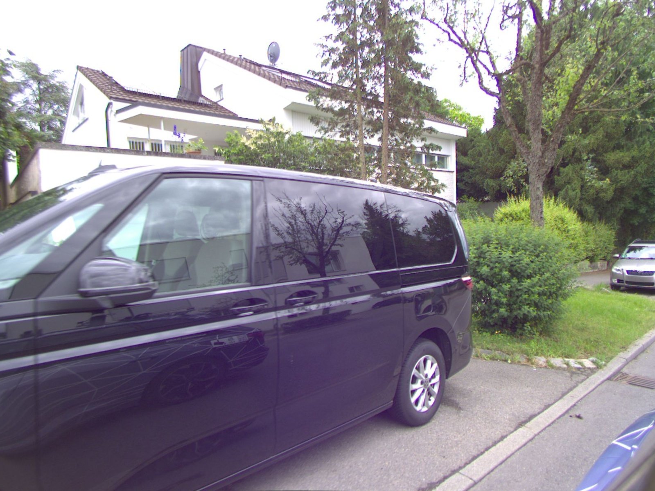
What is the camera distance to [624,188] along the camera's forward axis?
64.0 ft

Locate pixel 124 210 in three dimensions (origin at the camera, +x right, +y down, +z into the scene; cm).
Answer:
(-92, -15, 177)

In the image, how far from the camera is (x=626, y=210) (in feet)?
74.2

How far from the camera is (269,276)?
3.94 meters

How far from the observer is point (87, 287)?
299 cm

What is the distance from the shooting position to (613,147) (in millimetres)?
19214

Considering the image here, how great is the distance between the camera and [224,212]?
81.2 inches

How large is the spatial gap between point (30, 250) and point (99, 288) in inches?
23.5

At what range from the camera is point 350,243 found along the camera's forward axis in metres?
3.14

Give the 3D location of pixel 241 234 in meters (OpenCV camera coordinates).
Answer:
(-0.45, -0.05, 2.07)

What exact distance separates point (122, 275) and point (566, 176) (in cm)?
1976

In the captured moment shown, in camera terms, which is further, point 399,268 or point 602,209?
point 602,209

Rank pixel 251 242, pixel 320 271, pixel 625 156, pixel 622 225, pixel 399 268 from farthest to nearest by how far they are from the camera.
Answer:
pixel 622 225, pixel 625 156, pixel 320 271, pixel 399 268, pixel 251 242

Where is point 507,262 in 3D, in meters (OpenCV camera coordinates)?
(2.38, 0.22, 5.60)

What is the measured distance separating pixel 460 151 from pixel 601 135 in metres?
6.33

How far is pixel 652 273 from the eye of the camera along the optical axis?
41.2 feet

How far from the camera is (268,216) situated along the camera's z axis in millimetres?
2241

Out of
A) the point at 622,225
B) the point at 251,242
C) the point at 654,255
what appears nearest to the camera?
the point at 251,242

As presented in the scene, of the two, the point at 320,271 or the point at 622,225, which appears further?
the point at 622,225

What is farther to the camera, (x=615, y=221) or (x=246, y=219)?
(x=615, y=221)

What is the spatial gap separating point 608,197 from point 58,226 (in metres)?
21.9

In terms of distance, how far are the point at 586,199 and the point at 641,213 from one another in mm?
6508

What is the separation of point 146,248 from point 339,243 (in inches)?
65.3
